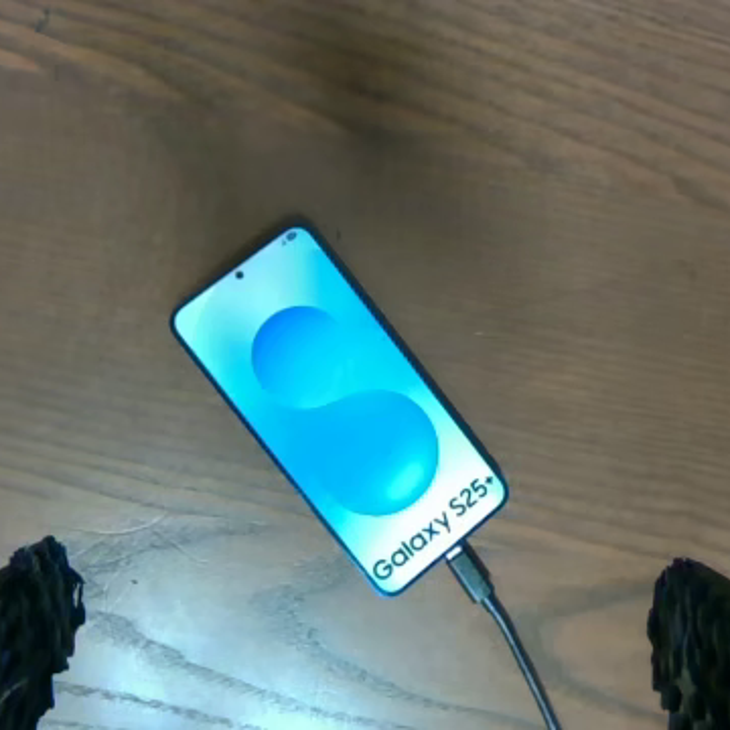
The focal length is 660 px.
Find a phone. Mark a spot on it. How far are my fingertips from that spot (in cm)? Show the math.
Where the fingertips would meet: at (357, 599), depth ~ 9.5 cm
Phone: at (288, 337), depth ~ 28.5 cm
Forward = object depth - fingertip depth = 28.5 - 9.5 = 19.0 cm
Right of the fingertips ~ -3.1 cm
Down from the fingertips ~ -4.6 cm
Distance = sqrt(forward**2 + right**2 + down**2) = sqrt(19.0**2 + (-3.1)**2 + (-4.6)**2) = 19.8 cm
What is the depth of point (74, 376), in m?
0.28
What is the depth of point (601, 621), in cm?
31.0
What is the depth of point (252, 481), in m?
0.29
